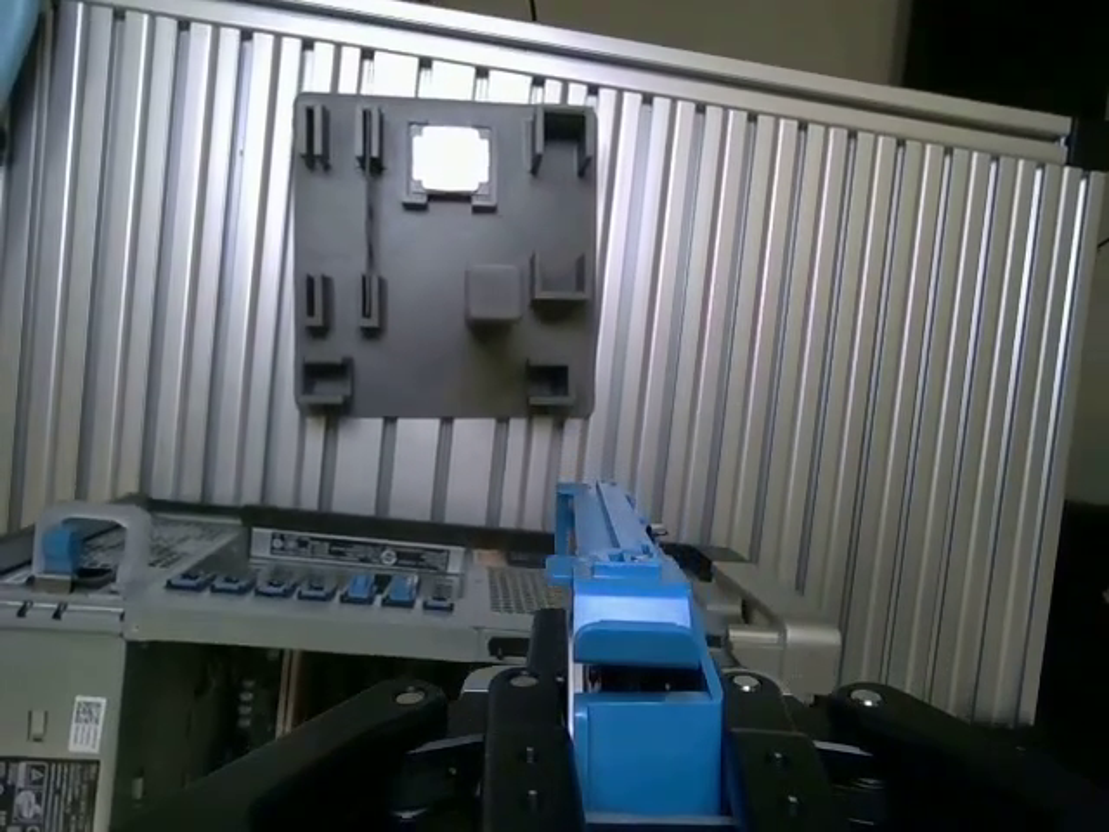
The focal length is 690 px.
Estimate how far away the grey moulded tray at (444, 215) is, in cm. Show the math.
Physical size ~ 21.6 cm
Edges: (447, 101), (447, 416)
Apparent size = 416 - 101 = 315 px
Depth = focal length * physical size / apparent size = 690 * 21.6 / 315 = 47.3 cm
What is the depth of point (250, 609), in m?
0.312
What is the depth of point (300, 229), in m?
0.458
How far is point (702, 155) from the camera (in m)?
0.503
